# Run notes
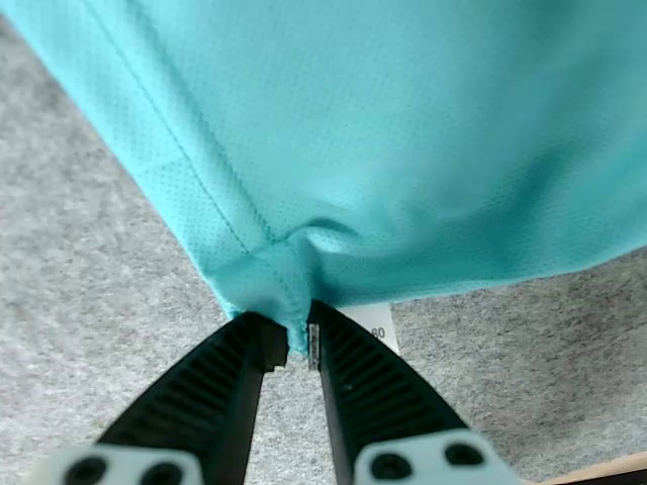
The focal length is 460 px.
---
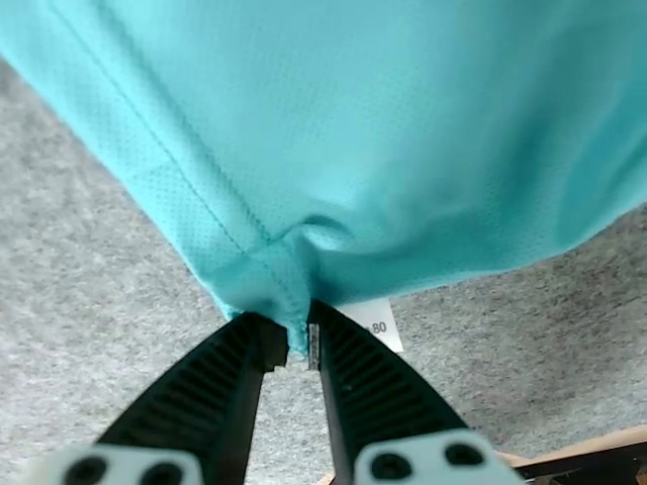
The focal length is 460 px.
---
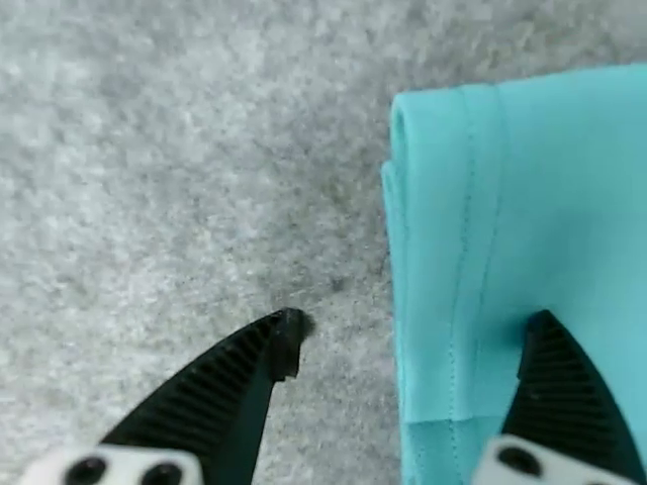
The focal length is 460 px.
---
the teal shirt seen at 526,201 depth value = 9.6 centimetres
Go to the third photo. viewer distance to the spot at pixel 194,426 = 8.5 centimetres
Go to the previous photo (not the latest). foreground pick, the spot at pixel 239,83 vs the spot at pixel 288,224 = the spot at pixel 239,83
